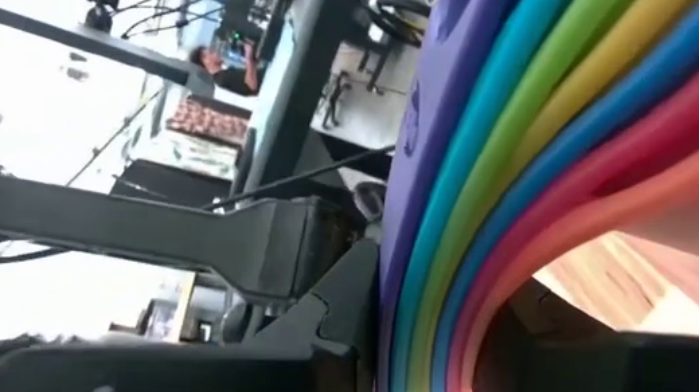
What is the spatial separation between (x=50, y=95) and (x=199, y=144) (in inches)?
57.88

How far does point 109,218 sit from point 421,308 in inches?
11.59

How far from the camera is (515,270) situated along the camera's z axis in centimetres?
6.4

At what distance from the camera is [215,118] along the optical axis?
5038 millimetres

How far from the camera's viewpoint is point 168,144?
443.8cm

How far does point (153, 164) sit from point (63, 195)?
12.635ft

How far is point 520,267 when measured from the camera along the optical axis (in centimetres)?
6.3

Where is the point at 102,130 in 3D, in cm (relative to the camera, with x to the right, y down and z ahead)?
(-216.7, -57.5, 390.7)

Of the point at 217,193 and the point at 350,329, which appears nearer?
the point at 350,329

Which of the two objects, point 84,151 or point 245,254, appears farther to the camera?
point 84,151

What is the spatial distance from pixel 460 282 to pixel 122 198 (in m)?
0.301

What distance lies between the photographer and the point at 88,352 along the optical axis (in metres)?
0.036

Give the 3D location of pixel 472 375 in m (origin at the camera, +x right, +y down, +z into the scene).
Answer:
(0.023, 0.033, 0.080)

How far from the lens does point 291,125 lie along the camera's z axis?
0.679 m

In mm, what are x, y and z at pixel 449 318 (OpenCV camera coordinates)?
(17, 20, 72)

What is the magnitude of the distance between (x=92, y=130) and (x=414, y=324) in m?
4.392

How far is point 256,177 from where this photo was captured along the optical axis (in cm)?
68.8

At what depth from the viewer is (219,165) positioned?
14.275ft

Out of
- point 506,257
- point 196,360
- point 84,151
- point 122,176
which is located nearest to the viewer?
point 196,360

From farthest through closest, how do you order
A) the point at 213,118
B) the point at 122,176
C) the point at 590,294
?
the point at 213,118
the point at 122,176
the point at 590,294

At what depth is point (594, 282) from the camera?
0.751ft

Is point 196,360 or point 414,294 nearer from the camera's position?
point 196,360

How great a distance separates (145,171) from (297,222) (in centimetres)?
376.6
